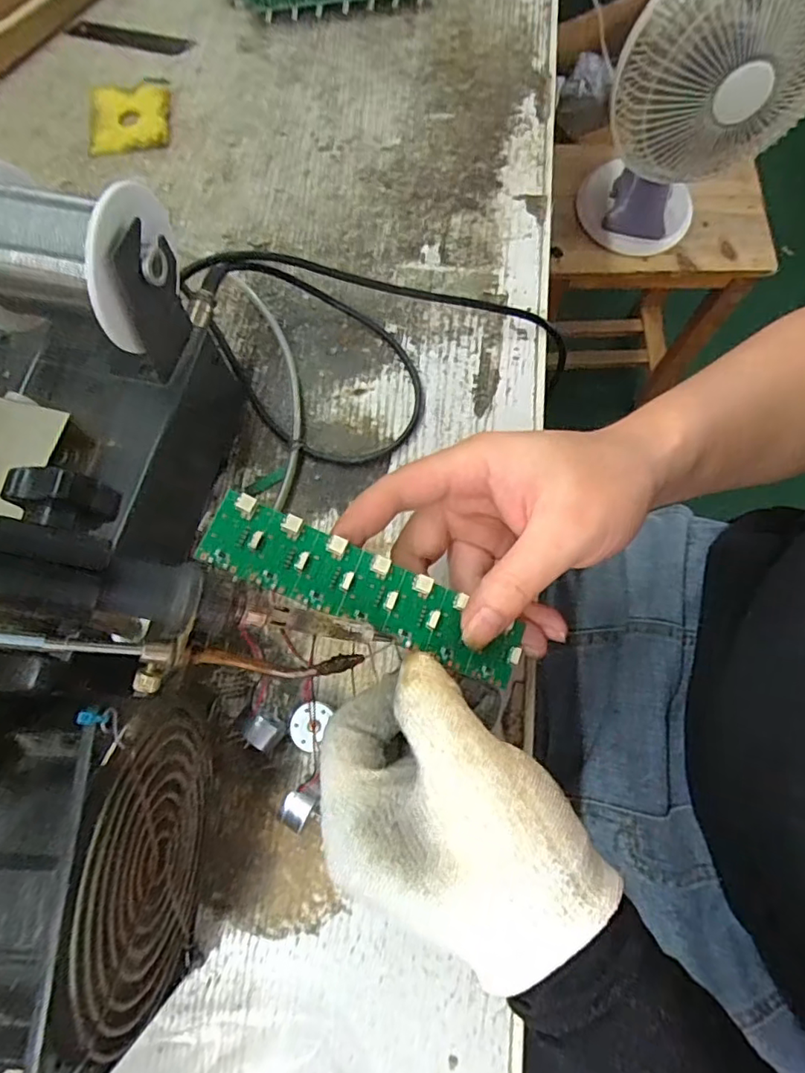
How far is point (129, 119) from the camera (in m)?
0.41
